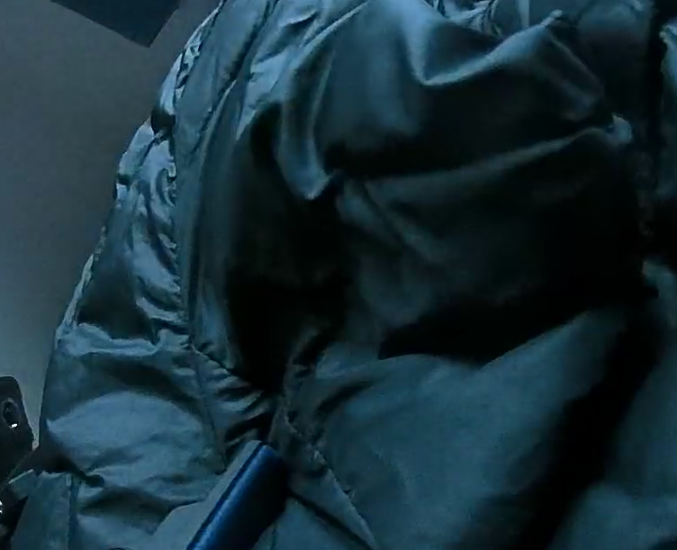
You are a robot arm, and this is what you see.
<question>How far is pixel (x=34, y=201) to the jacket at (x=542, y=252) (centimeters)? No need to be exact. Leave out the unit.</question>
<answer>145</answer>
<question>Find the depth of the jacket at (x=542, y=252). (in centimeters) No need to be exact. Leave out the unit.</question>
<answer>8</answer>
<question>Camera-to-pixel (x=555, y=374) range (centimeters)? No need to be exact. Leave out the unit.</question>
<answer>7</answer>
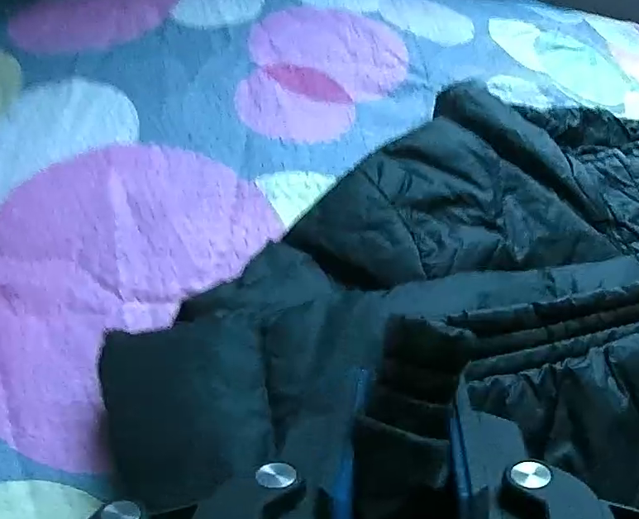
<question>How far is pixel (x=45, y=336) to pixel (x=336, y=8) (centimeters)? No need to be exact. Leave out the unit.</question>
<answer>35</answer>
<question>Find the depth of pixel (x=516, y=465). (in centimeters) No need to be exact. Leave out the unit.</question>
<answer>7</answer>
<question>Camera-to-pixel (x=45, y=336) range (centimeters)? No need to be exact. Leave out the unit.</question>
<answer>19</answer>
